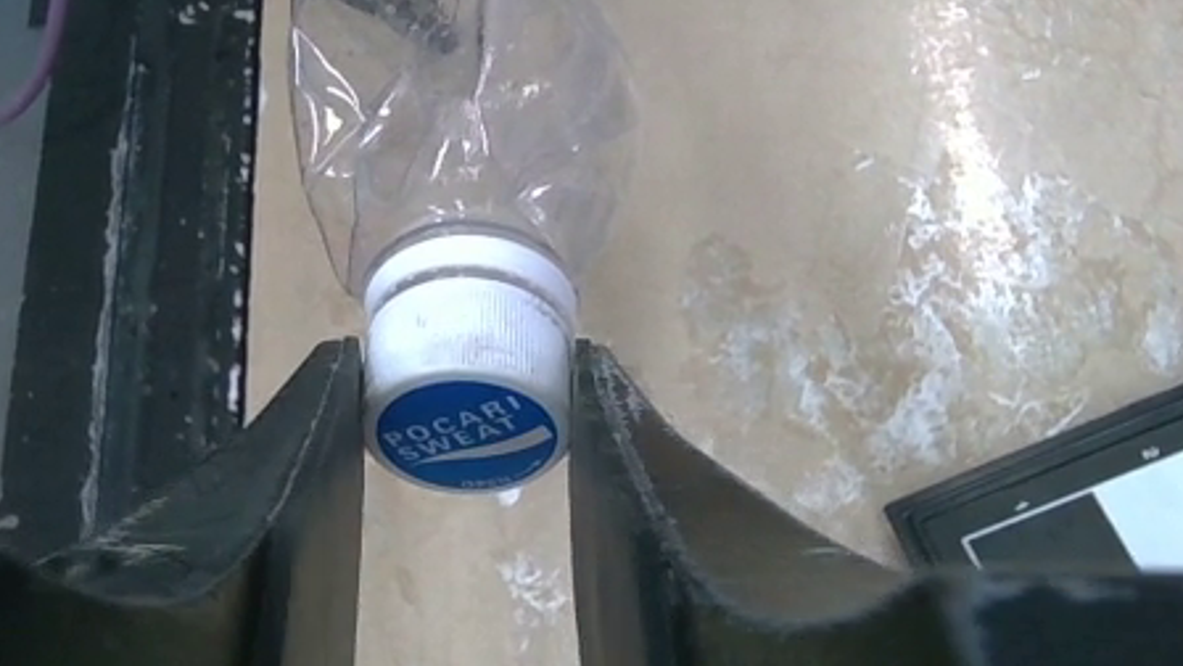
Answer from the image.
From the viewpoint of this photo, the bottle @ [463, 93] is 16.2 centimeters away.
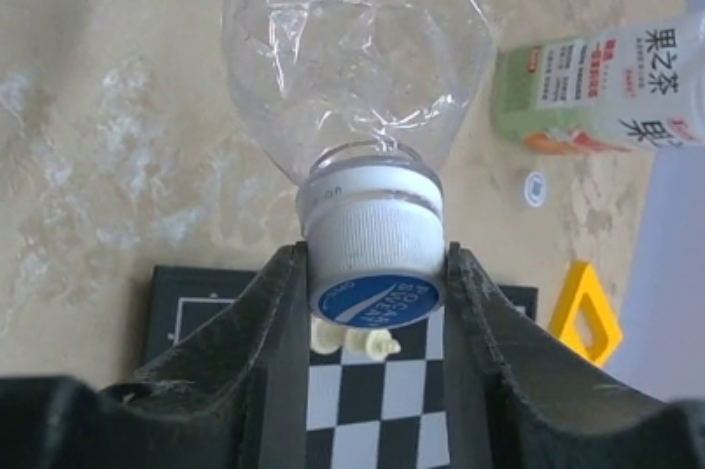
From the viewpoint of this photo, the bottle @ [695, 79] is 42.0 centimeters away.
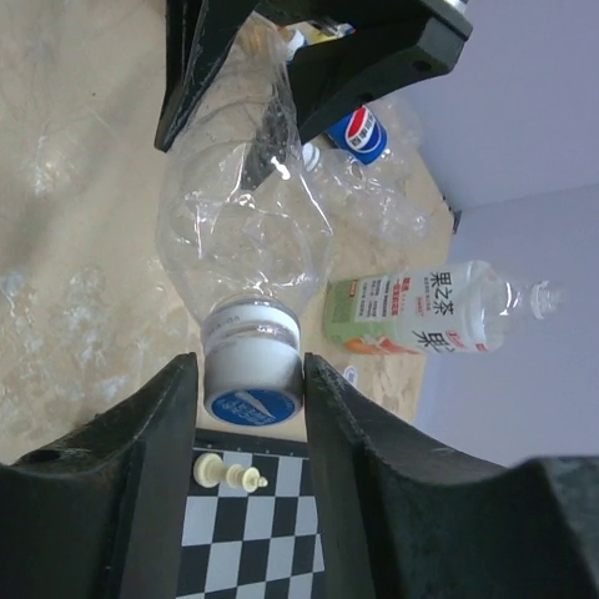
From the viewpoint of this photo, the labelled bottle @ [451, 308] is 45.6 centimeters away.
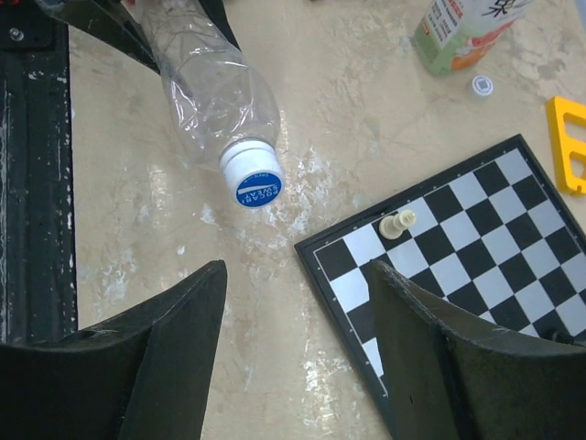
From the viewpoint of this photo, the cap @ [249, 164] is 17.9 centimeters away.
